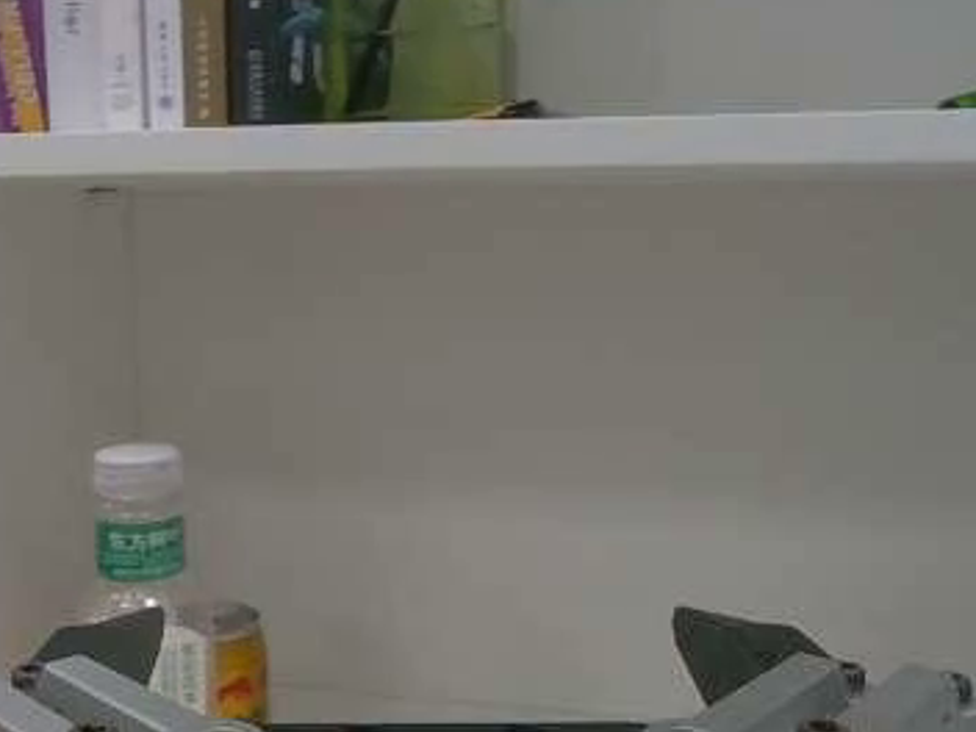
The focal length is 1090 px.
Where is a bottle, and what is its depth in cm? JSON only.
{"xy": [420, 45], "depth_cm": 52.8}
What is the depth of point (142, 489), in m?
0.491
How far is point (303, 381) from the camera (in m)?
0.696
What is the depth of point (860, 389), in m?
0.620
